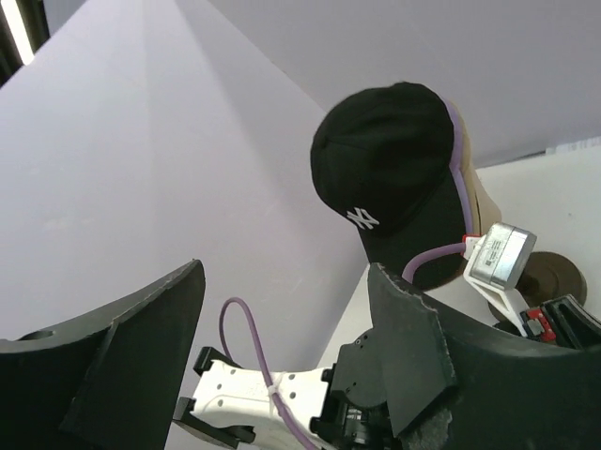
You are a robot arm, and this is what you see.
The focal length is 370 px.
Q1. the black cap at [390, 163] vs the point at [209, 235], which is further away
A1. the point at [209, 235]

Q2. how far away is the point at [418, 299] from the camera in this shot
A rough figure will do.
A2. about 10 cm

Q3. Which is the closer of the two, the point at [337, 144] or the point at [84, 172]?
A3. the point at [337, 144]

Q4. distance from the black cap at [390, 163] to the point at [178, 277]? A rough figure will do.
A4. about 32 cm

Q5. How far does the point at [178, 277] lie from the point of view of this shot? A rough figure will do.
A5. about 12 cm

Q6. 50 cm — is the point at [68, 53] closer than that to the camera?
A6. no

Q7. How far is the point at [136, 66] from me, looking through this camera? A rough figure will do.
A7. about 85 cm

